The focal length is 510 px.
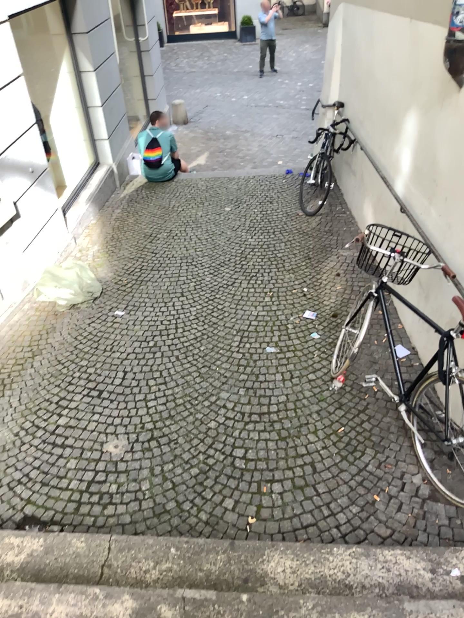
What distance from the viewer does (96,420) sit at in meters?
3.25

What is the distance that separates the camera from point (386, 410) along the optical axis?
124 inches

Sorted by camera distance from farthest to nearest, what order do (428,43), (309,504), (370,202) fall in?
(370,202)
(428,43)
(309,504)

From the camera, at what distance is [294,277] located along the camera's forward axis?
4633mm

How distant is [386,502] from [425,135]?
222 cm

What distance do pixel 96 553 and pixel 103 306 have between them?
2331 mm

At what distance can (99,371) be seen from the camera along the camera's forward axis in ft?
11.9

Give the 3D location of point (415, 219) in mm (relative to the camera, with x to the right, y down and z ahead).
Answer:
(1278, -573, 3557)

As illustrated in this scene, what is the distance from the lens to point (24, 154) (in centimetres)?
422

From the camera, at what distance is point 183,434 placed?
3.13 m

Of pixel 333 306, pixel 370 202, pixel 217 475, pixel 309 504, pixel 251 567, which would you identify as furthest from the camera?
pixel 370 202

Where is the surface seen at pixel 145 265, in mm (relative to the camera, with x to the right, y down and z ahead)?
(-819, -351, 4898)

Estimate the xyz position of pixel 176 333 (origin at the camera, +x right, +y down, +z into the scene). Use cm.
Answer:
(-42, 24, 400)

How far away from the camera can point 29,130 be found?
427cm

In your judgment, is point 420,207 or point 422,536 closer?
point 422,536

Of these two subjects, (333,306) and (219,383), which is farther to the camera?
(333,306)

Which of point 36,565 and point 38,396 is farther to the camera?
point 38,396

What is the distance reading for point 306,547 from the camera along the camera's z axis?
2.36m

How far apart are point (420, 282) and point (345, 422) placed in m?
1.11

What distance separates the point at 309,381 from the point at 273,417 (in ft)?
1.34

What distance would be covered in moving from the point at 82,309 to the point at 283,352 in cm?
174

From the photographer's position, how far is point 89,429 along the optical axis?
3182mm

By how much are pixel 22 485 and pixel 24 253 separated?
2120 mm
